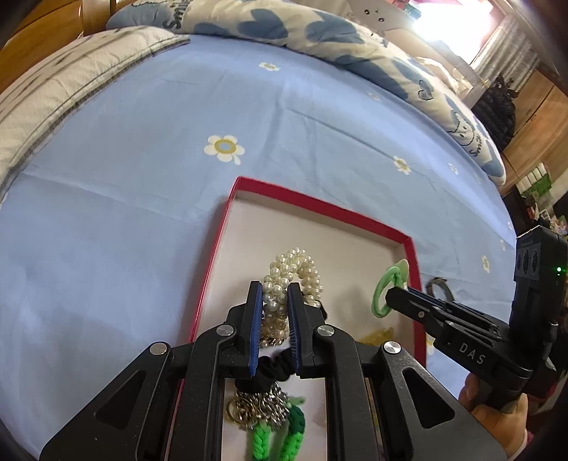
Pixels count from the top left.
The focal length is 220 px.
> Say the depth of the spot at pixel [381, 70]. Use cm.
Approx. 49.7 centimetres.
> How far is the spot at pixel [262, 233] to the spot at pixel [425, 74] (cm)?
Approx. 97.7 centimetres.
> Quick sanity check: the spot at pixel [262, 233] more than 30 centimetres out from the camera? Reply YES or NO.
NO.
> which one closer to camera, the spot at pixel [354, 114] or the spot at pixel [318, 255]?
The spot at pixel [318, 255].
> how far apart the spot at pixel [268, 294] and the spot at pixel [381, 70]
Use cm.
Approx. 76.2 centimetres.
